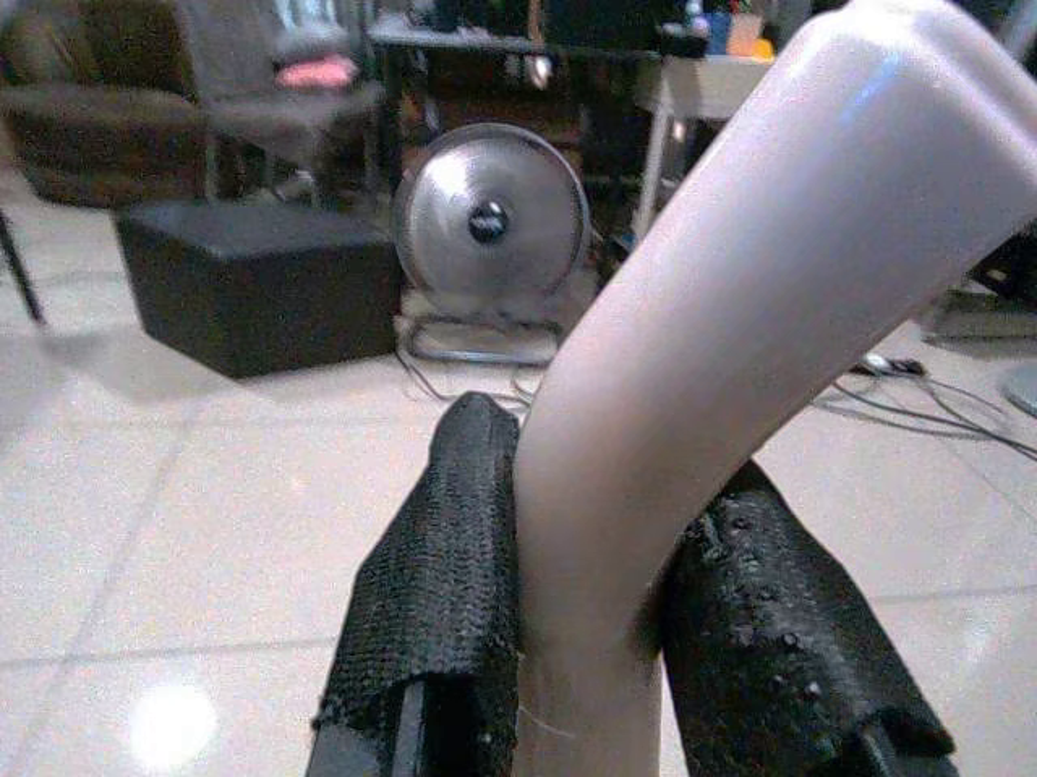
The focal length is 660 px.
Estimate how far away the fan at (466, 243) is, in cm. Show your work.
True span ≈ 40.5 cm
Edges: (396, 243), (587, 243)
Span in pixels = 587 - 396 = 191 px
Depth = focal length * true span / span in pixels = 660 * 40.5 / 191 = 139.9 cm
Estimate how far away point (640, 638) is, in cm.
7.6
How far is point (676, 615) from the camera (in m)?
0.07
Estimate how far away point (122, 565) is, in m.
0.93
